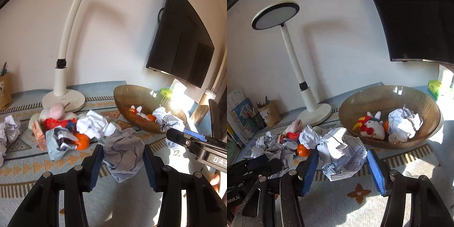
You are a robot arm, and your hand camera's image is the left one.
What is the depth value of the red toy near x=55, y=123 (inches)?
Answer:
8 in
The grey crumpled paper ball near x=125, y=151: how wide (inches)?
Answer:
2 in
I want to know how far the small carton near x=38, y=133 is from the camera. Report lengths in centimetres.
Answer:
16 cm
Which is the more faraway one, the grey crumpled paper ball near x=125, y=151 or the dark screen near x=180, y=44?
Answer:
The dark screen
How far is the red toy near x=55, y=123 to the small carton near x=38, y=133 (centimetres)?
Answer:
5 cm
